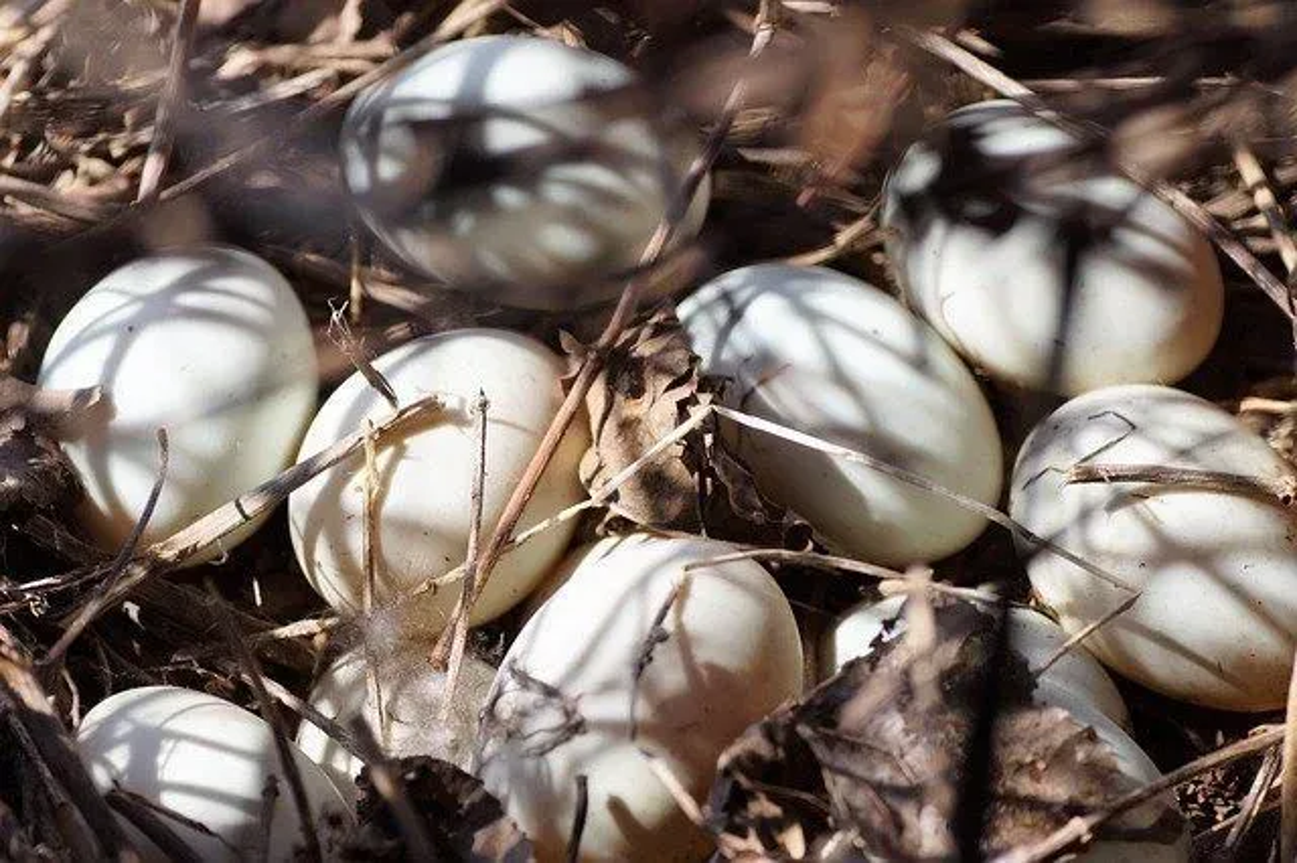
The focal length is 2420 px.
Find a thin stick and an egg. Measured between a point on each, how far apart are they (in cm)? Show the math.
Thin stick: at (927, 487), depth ~ 37.9 cm
Egg: at (517, 171), depth ~ 40.5 cm
Difference in the image plane ~ 8.4 cm
Depth difference = 40.5 - 37.9 = 2.6 cm
Total distance = sqrt(difference in the image plane**2 + depth difference**2) = sqrt(8.4**2 + 2.6**2) = 8.8 cm
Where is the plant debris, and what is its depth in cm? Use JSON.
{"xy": [643, 420], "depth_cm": 39.6}
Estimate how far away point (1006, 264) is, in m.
0.398
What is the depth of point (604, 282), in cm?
41.8
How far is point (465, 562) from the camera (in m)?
0.391
